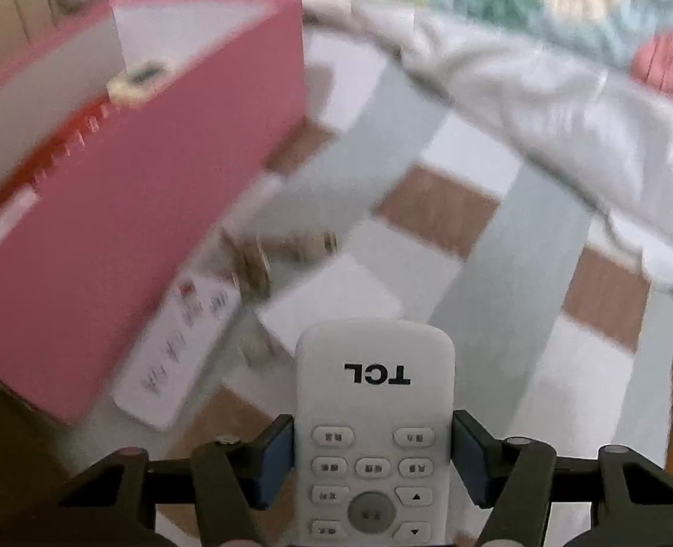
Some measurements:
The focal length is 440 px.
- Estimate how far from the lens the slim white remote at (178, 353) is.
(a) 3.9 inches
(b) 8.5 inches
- (b)
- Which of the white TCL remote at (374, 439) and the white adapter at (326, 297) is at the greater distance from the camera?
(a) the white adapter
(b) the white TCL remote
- (a)
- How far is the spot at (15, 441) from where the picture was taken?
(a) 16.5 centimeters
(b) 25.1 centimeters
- (a)
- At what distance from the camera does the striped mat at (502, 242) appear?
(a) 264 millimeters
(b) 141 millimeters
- (a)
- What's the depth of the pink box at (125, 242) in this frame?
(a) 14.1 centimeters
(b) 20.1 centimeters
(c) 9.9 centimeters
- (b)
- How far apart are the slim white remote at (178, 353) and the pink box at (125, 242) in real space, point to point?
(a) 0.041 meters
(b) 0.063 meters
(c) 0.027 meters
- (b)
